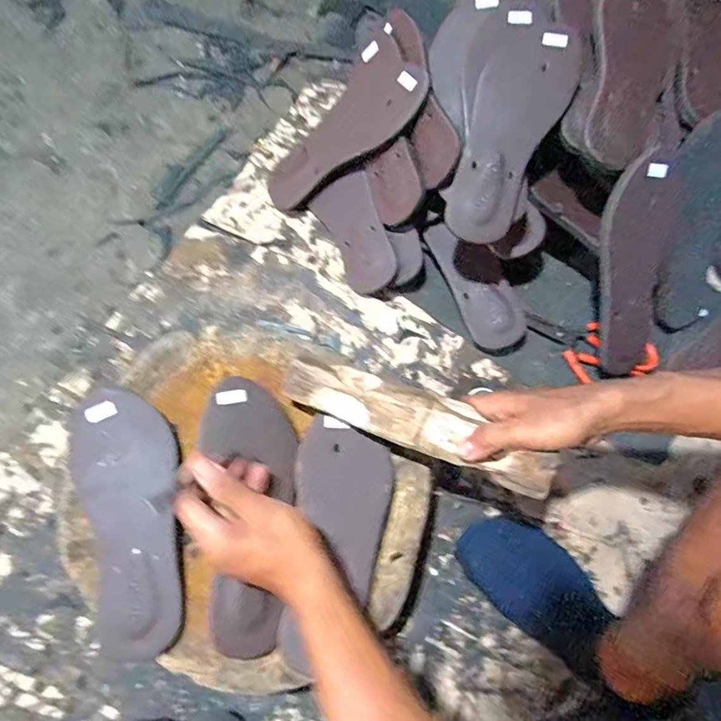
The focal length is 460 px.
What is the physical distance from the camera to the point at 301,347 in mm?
512

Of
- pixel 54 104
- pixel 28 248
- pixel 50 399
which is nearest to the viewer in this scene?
pixel 50 399

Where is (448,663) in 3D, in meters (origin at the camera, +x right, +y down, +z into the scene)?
(0.094, 0.325, 0.494)

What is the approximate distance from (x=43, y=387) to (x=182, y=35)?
60.3 centimetres

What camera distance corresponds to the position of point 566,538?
53.7 centimetres

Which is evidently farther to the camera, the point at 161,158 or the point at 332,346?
the point at 161,158

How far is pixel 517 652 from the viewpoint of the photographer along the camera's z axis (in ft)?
1.623

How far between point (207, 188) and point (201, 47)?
0.894 ft

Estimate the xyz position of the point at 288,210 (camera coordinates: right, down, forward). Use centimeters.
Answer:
(-10.0, -20.7, 63.7)

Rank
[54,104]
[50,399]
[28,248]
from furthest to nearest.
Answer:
[54,104]
[28,248]
[50,399]

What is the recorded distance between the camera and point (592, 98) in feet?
1.660

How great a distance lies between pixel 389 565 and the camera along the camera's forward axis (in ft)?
1.489

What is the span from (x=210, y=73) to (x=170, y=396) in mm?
549

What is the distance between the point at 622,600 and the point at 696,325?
363mm

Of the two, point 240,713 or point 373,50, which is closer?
point 240,713

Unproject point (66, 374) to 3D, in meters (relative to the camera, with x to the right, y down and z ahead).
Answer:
(-0.365, 0.018, 0.573)

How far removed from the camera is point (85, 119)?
2.288ft

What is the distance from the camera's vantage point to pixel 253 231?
638mm

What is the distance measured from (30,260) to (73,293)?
0.082 m

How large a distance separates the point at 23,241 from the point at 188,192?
23.1cm

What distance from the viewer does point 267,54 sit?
74.5 cm

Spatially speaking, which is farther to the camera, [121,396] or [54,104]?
[54,104]

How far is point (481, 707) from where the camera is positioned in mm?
481
